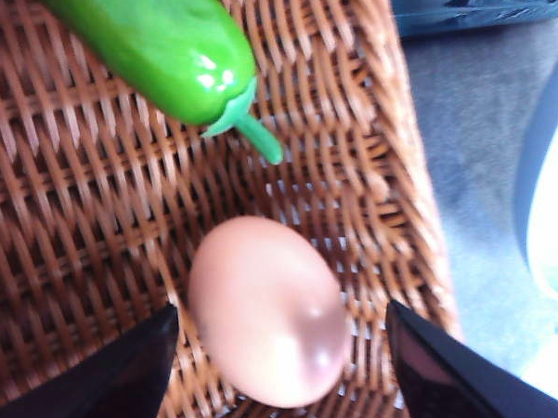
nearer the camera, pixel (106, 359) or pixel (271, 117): Pixel (106, 359).
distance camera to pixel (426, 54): 22 centimeters.
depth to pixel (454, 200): 23 centimeters.
